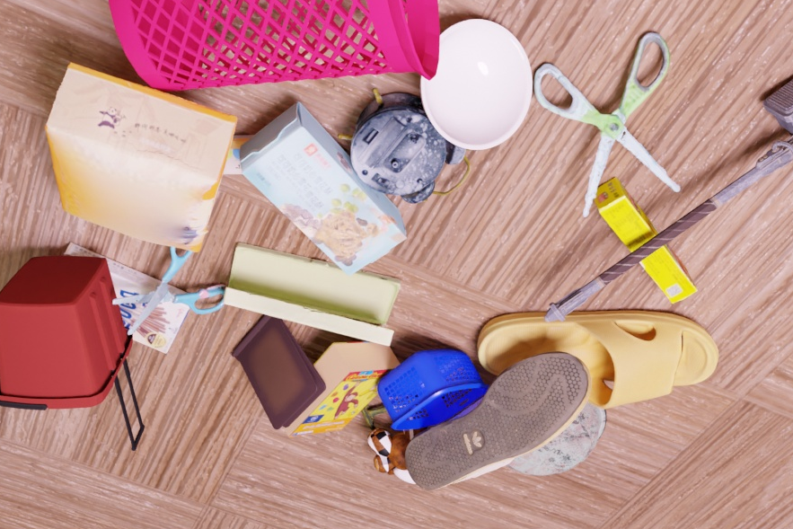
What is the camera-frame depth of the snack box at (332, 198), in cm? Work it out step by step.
Edge pixels: (262, 127), (380, 257)
Physical size across the view ≈ 17.0 cm
Size in pixels = √((380 - 262)² + (257 - 127)²) = 176 px
Focal length ≈ 820 px
Distance from the camera = focal length × physical size / size in pixels = 820 × 17.0 / 176 = 79.2 cm
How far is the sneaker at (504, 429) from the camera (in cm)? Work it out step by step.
Edge pixels: (408, 482), (577, 358)
Physical size across the view ≈ 23.4 cm
Size in pixels = √((577 - 408)² + (482 - 358)²) = 210 px
Distance from the camera = focal length × physical size / size in pixels = 820 × 23.4 / 210 = 91.4 cm
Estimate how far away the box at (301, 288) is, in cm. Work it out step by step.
Edge pixels: (229, 271), (391, 312)
Physical size across the view ≈ 18.3 cm
Size in pixels = √((391 - 229)² + (312 - 271)²) = 167 px
Distance from the camera = focal length × physical size / size in pixels = 820 × 18.3 / 167 = 89.9 cm
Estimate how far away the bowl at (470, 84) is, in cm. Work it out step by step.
Edge pixels: (476, 18), (476, 150)
Physical size across the view ≈ 11.7 cm
Size in pixels = 150 - 18 = 132 px
Distance from the camera = focal length × physical size / size in pixels = 820 × 11.7 / 132 = 72.7 cm
